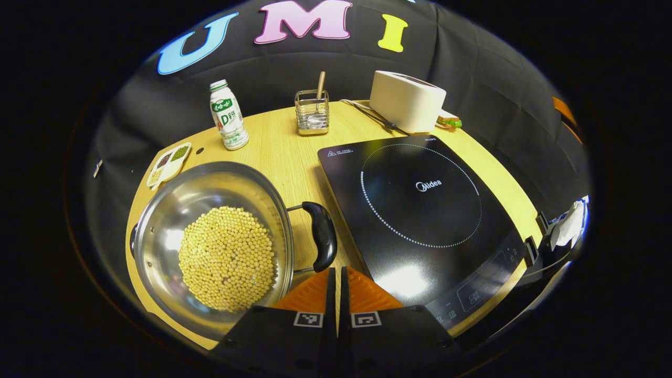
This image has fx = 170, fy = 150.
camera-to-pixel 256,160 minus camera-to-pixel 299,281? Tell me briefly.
143 millimeters farther.
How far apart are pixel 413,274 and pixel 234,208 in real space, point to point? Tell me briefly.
They're about 260 millimeters apart.
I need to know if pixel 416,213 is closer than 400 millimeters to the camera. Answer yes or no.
yes
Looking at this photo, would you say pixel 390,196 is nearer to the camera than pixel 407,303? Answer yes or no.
no
